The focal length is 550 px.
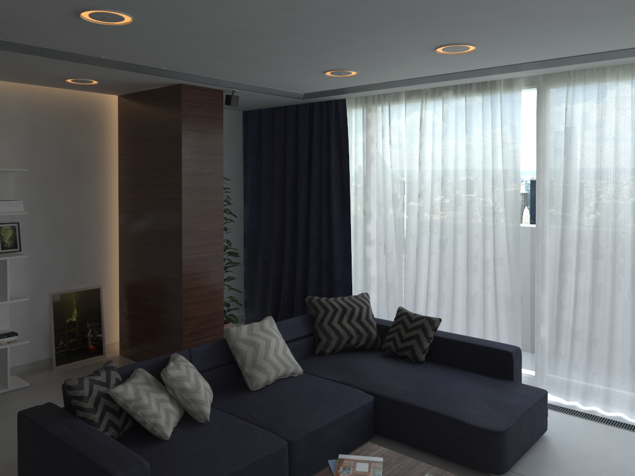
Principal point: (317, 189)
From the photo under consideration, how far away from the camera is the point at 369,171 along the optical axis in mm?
5481

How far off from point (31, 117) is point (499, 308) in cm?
439

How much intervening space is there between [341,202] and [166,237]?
180 cm

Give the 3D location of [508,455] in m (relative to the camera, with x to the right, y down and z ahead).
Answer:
(1.10, 1.54, 3.17)

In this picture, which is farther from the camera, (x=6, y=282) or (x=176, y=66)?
(x=6, y=282)

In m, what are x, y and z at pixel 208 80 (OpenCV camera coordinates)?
(-0.90, -0.89, 4.52)

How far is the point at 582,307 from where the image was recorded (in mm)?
4186

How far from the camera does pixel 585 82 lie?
13.5ft

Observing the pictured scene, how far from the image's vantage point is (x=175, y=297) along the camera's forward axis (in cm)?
477

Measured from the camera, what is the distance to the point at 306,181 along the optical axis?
5932 mm

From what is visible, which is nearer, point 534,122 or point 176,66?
point 176,66

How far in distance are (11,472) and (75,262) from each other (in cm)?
223

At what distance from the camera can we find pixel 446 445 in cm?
332

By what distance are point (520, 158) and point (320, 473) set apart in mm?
2997

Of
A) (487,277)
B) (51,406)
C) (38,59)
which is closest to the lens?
(51,406)

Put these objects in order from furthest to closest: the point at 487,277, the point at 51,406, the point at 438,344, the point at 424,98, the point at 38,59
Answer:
1. the point at 424,98
2. the point at 487,277
3. the point at 438,344
4. the point at 38,59
5. the point at 51,406

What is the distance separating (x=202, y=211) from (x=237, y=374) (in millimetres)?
1554

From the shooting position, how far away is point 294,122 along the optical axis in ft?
19.8

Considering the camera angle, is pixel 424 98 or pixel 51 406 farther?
pixel 424 98

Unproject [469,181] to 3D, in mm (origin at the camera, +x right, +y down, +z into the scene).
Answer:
(1320, -68, 4749)

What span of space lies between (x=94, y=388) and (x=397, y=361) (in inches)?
88.3

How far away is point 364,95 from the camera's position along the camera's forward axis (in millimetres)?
5321

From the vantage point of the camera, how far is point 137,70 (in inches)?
162
